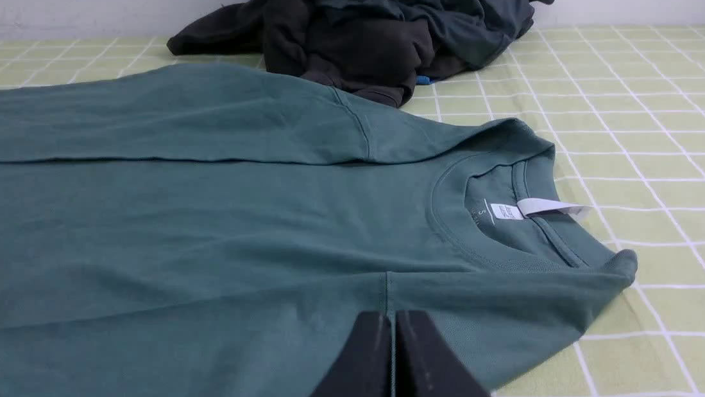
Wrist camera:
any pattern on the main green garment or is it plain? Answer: plain, just seams
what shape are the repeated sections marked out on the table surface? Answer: They're four-sided, like squares or rectangles in a grid.
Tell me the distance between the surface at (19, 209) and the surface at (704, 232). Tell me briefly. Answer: Roughly 46.1 cm in a straight line.
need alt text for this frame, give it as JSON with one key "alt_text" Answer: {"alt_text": "A dark green garment laid out on a pale green surface with white grid lines, with dark fabric piled behind it and gripper tips at the bottom edge."}
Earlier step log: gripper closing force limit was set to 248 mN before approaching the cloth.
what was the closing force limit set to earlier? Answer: The closing force limit was set to 248 mN.
